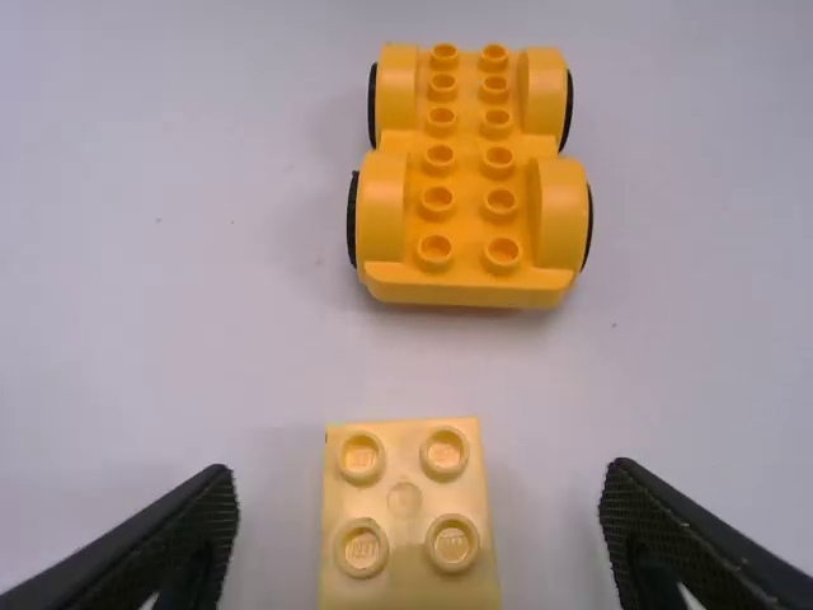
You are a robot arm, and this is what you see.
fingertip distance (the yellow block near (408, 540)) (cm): 0.9
